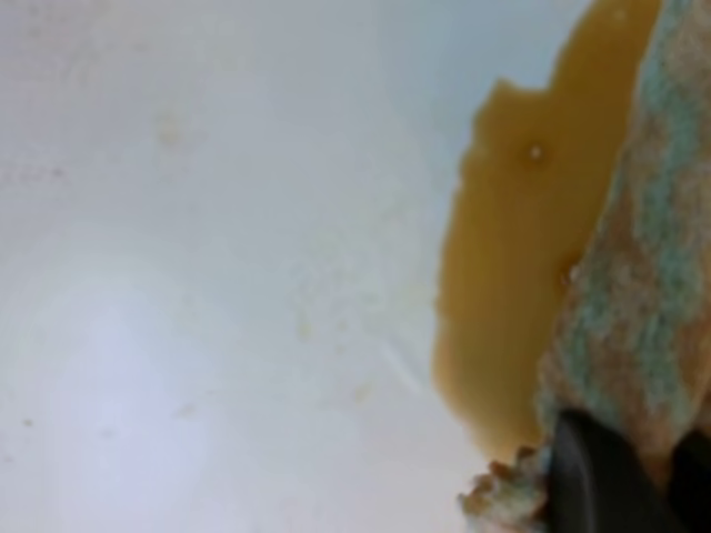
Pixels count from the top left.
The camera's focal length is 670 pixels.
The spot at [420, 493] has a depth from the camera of 15.6 cm.
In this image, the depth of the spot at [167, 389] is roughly 18.1 cm.
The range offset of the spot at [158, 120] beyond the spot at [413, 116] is 2.5 cm.
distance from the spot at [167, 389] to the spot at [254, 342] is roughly 2.9 cm
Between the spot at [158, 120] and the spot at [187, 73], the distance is 1.5 cm.
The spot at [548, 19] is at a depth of 14.9 cm.
